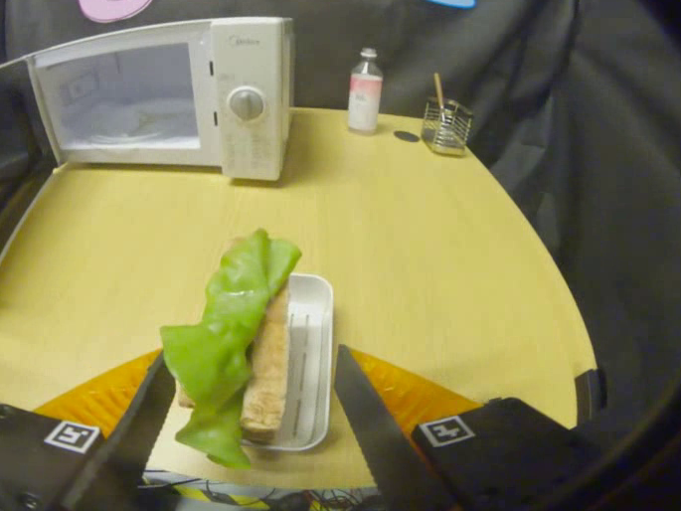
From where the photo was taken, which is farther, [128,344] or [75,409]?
[128,344]

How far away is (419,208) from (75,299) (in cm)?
45.2

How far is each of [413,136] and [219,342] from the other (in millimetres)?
652

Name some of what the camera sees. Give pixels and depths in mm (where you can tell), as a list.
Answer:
- white tray [308,356]: 257 mm
- microwave [172,96]: 424 mm
- sandwich [266,361]: 128 mm
- wire holder [447,127]
- bench [409,236]: 398 mm
- bottle [364,90]: 532 mm

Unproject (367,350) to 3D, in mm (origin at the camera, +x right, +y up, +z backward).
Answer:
(28, -97, -277)

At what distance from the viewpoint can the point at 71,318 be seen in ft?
0.733

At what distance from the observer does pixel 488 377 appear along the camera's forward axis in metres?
0.271

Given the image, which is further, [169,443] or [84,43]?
[84,43]

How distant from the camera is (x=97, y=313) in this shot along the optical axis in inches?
9.35

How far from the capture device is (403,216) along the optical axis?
1.395ft

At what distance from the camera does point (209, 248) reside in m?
0.327

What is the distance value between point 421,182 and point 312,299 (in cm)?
32.2

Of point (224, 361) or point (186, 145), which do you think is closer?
point (224, 361)

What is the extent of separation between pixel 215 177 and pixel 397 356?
0.358m

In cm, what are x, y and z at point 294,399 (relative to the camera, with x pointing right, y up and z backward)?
(-2.8, -13.1, -23.0)

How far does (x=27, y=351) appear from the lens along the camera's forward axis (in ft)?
0.593

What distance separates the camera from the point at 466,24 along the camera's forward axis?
508mm

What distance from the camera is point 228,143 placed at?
36.1 cm
